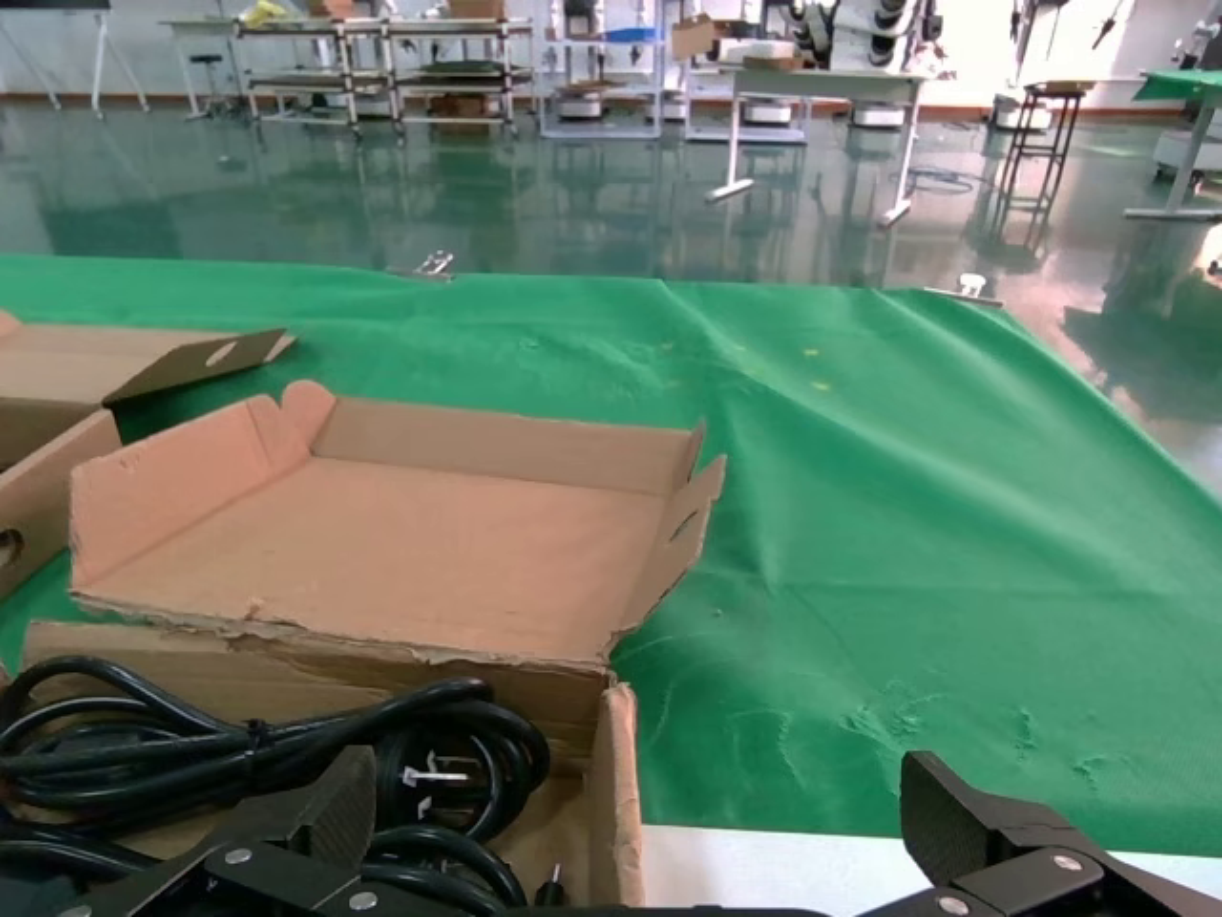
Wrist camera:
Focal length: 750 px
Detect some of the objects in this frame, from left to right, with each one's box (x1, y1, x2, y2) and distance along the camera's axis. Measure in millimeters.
green tablecloth: [0, 258, 1222, 854], 383 mm
open cardboard box: [0, 311, 292, 600], 523 mm
black power cable: [0, 657, 550, 917], 247 mm
open cardboard box: [27, 382, 726, 906], 345 mm
metal shelf rack: [235, 19, 401, 139], 4688 mm
metal shelf rack: [388, 17, 535, 136], 4495 mm
metal shelf rack: [535, 0, 668, 139], 4497 mm
white table: [643, 825, 1222, 917], 233 mm
open cardboard box: [670, 13, 718, 61], 2937 mm
white table: [706, 69, 924, 227], 2582 mm
black stool: [1001, 80, 1094, 206], 3855 mm

